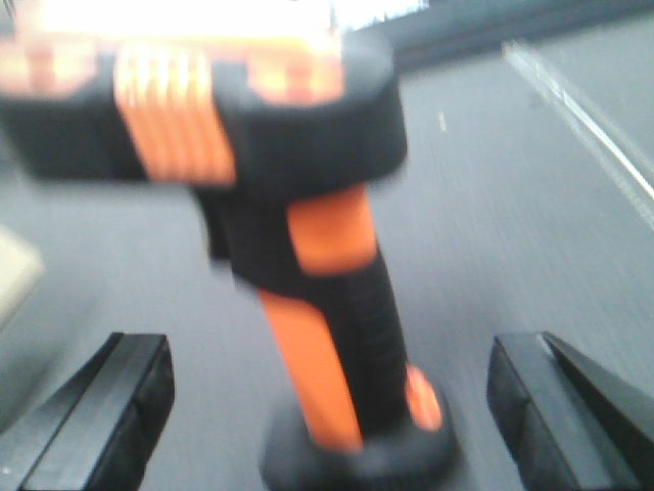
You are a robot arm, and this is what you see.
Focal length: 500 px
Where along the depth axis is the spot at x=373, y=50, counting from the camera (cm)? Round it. The spot at x=373, y=50 sits about 13 cm away.
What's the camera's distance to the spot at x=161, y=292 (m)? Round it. The depth is 0.37 m.
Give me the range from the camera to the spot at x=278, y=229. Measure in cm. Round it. I'd estimate 14 cm.
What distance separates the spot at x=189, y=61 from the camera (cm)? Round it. 12 cm from the camera.
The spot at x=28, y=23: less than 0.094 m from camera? No
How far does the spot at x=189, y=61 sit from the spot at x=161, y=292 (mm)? ~278 mm
